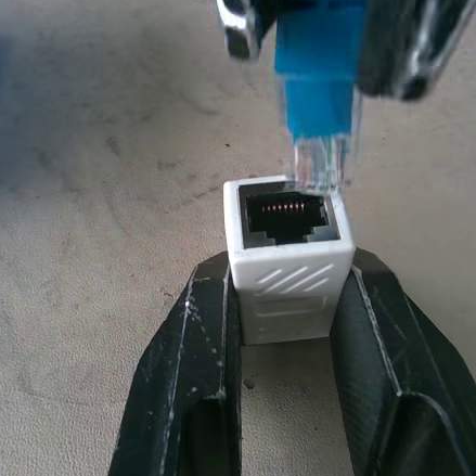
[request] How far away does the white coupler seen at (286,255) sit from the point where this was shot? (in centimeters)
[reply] The distance from the camera to the white coupler seen at (286,255) is 7.1 centimeters.
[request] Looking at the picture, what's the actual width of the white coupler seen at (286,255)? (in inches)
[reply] A grasp on the white coupler seen at (286,255) requires a jaw opening of about 0.8 inches.
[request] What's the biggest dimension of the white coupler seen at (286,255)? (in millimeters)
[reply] Tip to tip, the white coupler seen at (286,255) measures about 34 millimeters.
